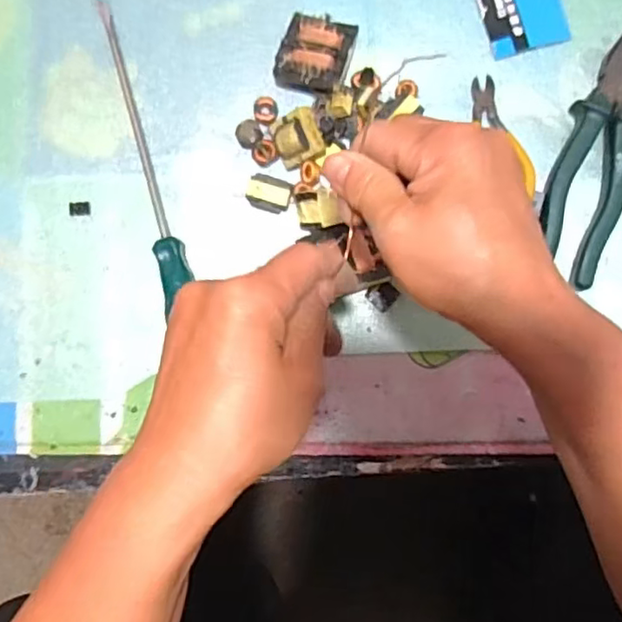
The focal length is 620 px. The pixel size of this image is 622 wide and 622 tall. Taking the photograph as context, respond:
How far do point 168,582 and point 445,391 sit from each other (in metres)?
0.261

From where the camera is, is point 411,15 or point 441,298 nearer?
point 441,298

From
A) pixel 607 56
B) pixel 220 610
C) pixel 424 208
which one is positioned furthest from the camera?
pixel 220 610

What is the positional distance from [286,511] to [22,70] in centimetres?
53.3

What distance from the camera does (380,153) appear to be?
0.270 meters

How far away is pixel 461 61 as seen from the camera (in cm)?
45.3

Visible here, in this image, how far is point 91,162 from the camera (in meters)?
0.474

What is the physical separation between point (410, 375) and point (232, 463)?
9.24 inches

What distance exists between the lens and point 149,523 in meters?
0.244

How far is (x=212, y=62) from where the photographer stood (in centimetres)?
47.2

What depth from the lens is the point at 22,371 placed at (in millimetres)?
474

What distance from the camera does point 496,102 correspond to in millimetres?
452

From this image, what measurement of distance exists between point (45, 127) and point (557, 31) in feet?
1.288

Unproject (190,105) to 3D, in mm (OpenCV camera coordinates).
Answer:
(-91, -157, 473)

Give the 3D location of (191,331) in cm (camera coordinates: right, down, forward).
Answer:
(-4.8, 0.8, 25.7)

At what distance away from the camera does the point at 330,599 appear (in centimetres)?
74.0

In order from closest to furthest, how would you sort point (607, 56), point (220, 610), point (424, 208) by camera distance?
point (424, 208) < point (607, 56) < point (220, 610)

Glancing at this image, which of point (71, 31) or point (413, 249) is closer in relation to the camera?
point (413, 249)

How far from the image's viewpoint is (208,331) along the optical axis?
0.828ft

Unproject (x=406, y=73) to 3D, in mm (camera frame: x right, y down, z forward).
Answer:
(72, -178, 455)

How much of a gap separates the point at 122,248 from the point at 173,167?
0.238 ft

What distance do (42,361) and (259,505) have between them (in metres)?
0.358
